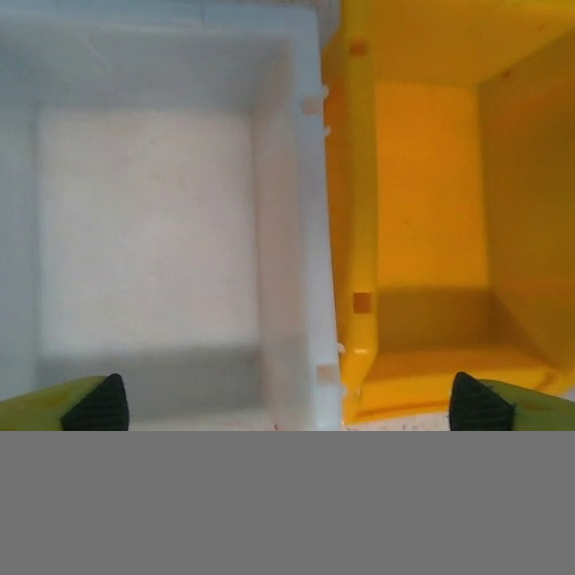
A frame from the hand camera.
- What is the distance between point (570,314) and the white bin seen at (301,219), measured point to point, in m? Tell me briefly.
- Around 0.134 meters.
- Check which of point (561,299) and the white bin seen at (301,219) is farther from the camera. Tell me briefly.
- Probably point (561,299).
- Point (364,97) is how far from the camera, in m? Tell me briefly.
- 0.163 meters.
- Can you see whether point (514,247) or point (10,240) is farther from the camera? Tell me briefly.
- Point (514,247).
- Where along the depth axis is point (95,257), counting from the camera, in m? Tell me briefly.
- 0.206 meters.
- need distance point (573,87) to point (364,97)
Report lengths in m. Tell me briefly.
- It comes to 0.103 meters.
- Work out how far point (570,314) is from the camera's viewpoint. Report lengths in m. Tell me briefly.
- Its depth is about 0.201 meters.
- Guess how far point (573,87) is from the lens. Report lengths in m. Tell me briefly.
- Depth: 0.200 meters.
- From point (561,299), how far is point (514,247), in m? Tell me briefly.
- Looks like 0.037 meters.
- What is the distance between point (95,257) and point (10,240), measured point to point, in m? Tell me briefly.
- approx 0.040 meters
